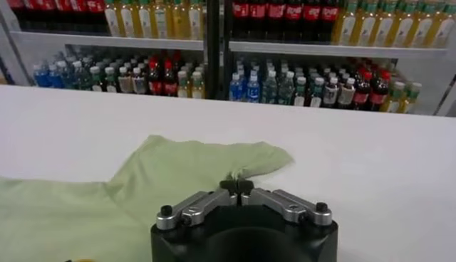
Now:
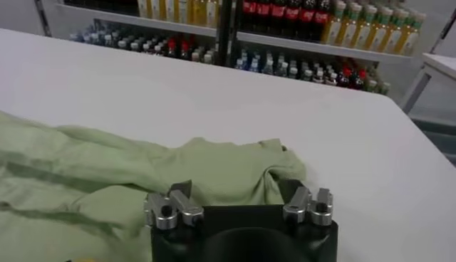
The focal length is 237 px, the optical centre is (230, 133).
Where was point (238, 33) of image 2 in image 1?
[230, 43]
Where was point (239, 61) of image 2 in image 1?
[234, 76]
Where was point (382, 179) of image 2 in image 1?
out of view
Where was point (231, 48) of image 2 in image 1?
[224, 60]
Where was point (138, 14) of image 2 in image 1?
[109, 33]
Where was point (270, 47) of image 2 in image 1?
[270, 55]
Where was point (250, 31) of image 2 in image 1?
[244, 39]
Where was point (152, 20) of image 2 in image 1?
[127, 38]
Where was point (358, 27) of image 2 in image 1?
[377, 20]
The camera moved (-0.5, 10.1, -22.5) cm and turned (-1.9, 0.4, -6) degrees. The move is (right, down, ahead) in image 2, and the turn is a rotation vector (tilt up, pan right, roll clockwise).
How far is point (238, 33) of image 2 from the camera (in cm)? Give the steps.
In image 1: (230, 43)
Lens distortion: small
Without the rotation = (230, 43) rotated by (1.9, -0.4, 6) degrees = (238, 34)
Parallax in y = 34 - 33 = 1 px, too small to triangulate
Depth ≈ 118.6 cm
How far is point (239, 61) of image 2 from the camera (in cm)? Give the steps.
In image 1: (234, 76)
Lens distortion: small
Without the rotation = (234, 76) rotated by (1.9, -0.4, 6) degrees = (239, 68)
Parallax in y = 68 - 61 = 7 px, too small to triangulate
Depth ≈ 130.7 cm
